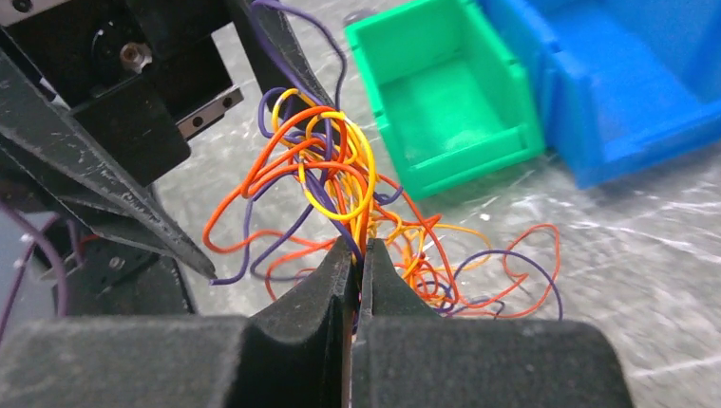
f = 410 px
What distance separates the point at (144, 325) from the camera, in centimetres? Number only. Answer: 3.4
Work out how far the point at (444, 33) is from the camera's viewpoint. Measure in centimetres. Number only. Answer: 41.3
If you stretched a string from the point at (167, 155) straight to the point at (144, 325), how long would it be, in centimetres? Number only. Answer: 19.9
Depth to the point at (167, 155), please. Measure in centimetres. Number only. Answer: 21.2
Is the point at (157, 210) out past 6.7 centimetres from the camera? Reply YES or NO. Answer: YES
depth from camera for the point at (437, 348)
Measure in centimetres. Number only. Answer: 3.2
